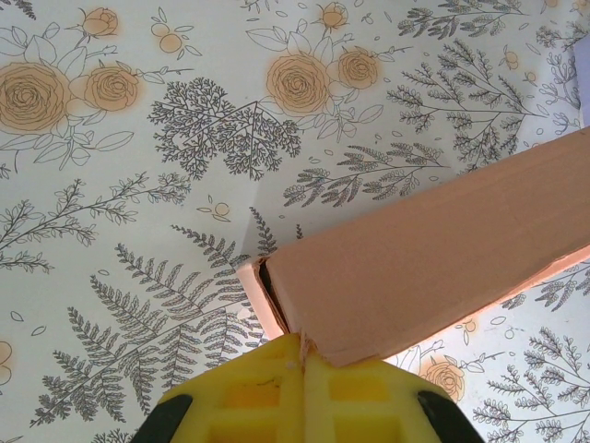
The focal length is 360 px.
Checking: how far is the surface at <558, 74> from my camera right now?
In this image, the depth of the surface at <558, 74> is roughly 0.264 m.

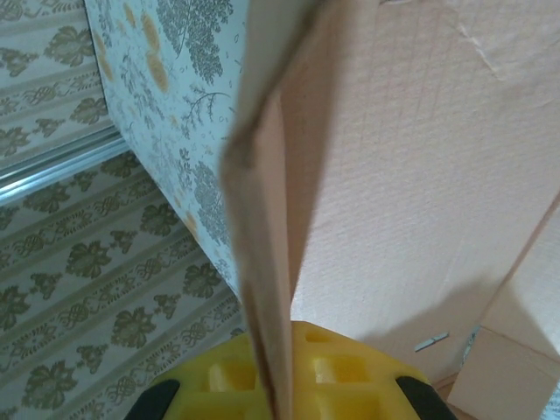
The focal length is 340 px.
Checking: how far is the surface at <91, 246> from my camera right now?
In this image, the depth of the surface at <91, 246> is roughly 0.596 m.

